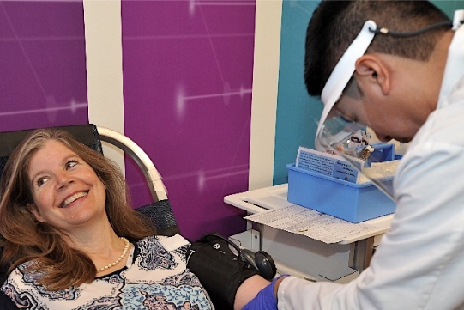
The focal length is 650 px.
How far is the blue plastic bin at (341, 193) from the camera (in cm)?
217.4
